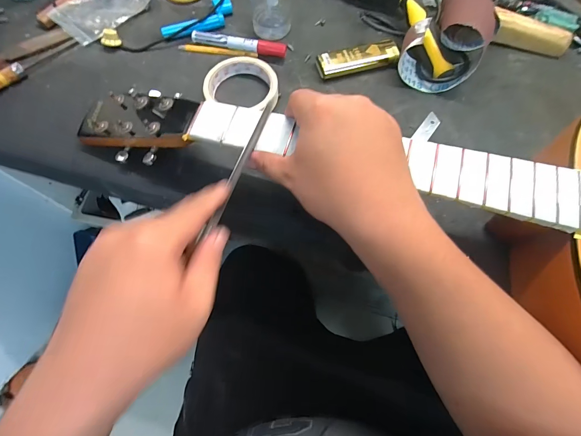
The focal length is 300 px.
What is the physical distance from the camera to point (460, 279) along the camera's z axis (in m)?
0.22

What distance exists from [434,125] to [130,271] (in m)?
0.38

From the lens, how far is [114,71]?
0.41m

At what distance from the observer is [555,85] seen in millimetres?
411

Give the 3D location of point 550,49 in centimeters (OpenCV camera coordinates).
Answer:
(35.9, -23.3, 41.9)

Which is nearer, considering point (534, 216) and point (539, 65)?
point (534, 216)

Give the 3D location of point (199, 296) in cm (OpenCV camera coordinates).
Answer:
(-6.0, 5.2, 20.0)

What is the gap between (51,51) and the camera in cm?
41.5

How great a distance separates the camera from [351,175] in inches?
8.50

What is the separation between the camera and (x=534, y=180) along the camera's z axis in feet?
0.85

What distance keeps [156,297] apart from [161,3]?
1.536 ft

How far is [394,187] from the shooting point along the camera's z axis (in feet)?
0.72

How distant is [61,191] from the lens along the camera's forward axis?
0.84 metres

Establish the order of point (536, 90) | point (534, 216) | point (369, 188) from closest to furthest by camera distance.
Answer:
point (369, 188), point (534, 216), point (536, 90)

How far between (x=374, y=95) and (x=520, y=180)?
0.22m

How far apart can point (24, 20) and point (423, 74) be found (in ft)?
1.91

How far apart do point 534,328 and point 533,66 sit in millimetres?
388

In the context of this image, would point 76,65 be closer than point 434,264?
No

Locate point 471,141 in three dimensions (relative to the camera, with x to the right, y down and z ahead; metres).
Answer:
(0.227, -0.096, 0.380)

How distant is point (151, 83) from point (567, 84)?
0.56 metres

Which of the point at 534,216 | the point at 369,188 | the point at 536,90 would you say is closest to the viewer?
the point at 369,188

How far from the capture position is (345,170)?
0.708ft

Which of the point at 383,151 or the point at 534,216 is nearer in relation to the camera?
the point at 383,151
